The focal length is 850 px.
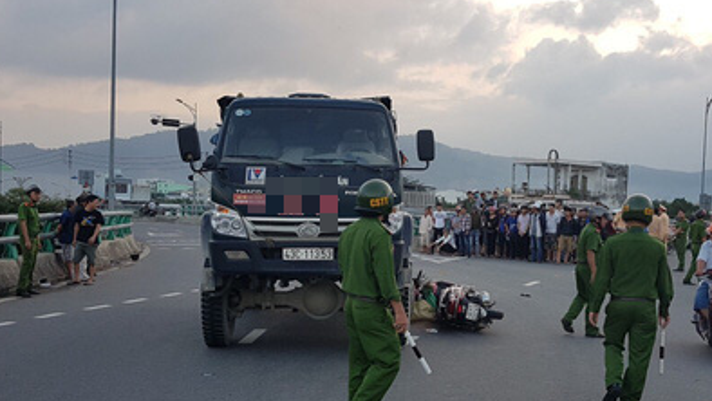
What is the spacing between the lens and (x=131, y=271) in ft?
66.6

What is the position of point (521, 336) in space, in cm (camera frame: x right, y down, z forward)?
(214, 177, 1093)

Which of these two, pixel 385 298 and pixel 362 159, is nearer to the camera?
pixel 385 298

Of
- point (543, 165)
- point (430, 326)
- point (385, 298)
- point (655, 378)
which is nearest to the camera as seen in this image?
point (385, 298)

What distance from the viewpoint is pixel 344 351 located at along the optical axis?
9488 mm

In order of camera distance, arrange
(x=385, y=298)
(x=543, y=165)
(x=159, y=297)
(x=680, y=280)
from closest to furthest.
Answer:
(x=385, y=298) → (x=159, y=297) → (x=680, y=280) → (x=543, y=165)

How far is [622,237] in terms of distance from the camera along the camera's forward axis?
22.5 feet

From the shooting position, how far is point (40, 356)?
886cm

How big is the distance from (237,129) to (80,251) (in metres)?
8.05

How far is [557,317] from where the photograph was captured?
42.7 ft

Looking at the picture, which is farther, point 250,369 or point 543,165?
point 543,165

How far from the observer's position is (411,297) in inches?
397

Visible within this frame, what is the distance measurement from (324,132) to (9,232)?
27.2ft

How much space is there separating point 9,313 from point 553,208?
18.3 meters

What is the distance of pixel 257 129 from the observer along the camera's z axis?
9.72 meters

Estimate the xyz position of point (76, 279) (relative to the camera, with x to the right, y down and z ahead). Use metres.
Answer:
(-5.32, 1.51, 16.67)

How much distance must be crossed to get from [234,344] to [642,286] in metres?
5.03

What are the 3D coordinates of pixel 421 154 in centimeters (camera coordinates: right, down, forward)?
(81, -56, 1041)

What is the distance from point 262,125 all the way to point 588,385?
4532 mm

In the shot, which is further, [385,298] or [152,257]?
[152,257]

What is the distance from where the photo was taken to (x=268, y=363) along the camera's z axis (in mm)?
8699

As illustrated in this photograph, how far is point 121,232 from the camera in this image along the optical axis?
85.5ft

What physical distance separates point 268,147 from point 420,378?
3.17 meters
